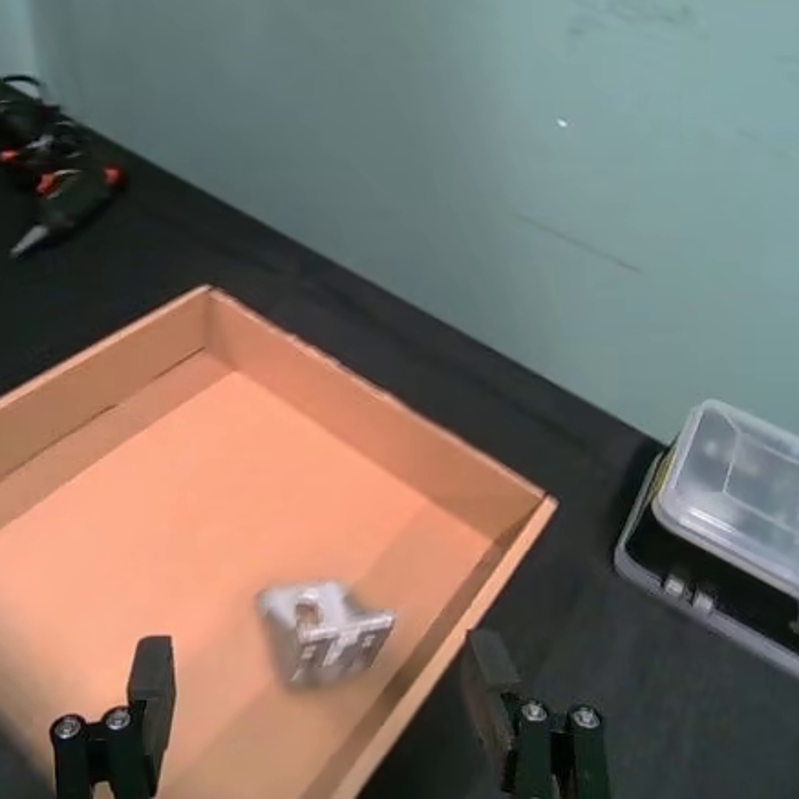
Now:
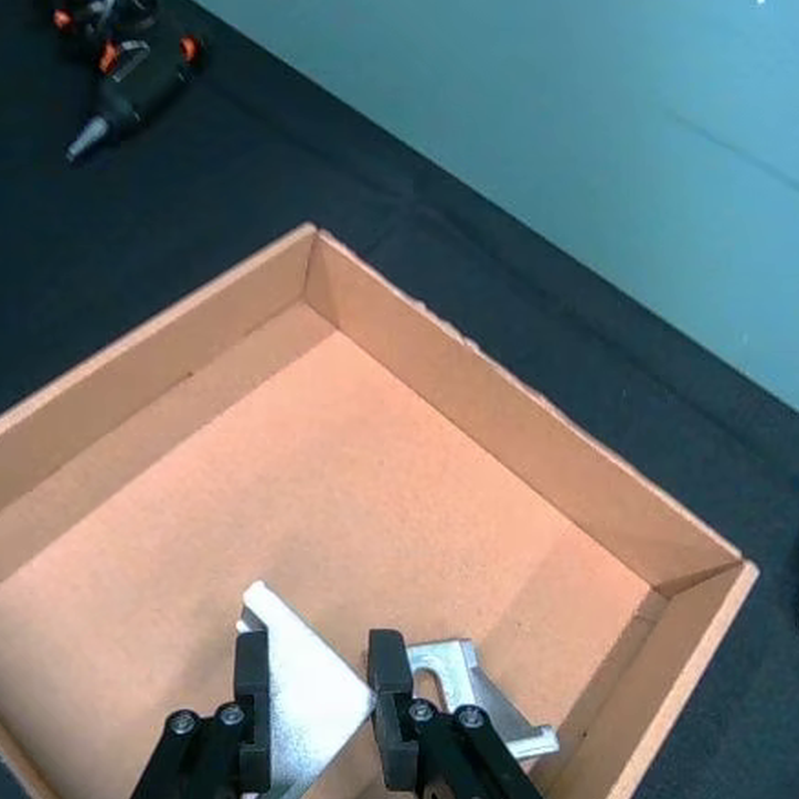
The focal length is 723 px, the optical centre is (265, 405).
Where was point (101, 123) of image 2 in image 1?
[39, 229]
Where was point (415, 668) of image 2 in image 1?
[297, 602]
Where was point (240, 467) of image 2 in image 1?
[157, 470]
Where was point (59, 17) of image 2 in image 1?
[4, 154]
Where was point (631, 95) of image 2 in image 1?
[482, 201]
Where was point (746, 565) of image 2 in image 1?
[546, 500]
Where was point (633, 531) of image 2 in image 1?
[470, 493]
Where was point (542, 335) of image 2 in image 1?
[401, 367]
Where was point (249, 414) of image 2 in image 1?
[164, 432]
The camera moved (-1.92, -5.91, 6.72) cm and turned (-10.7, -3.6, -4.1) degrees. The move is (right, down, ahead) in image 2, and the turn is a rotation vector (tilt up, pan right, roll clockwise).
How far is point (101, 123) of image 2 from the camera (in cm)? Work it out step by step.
Match in image 1: (39, 229)
Lens distortion: small
Without the rotation = (39, 229) rotated by (10.7, 3.6, 4.1) degrees = (93, 67)
Shift in y = 67 − 123 = -56 px
Pixels from centre = 67 − 405 = -338 px
Depth = (focal length × move down − pixels from centre × move ahead) ÷ shift = (723 × (-5.91) − (-338) × 6.72) ÷ (-56) = (-4272.93 − (-2271.36)) ÷ (-56) = -2001.57 ÷ (-56) = 35.7 cm
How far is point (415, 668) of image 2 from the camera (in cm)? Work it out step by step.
Match in image 1: (297, 602)
Lens distortion: small
Without the rotation = (297, 602) rotated by (10.7, 3.6, 4.1) degrees = (332, 466)
Shift in y = 466 − 668 = -202 px
Pixels from centre = 466 − 405 = 61 px
Depth = (focal length × move down − pixels from centre × move ahead) ÷ shift = (723 × (-5.91) − 61 × 6.72) ÷ (-202) = (-4272.93 − 409.92) ÷ (-202) = -4682.85 ÷ (-202) = 23.2 cm
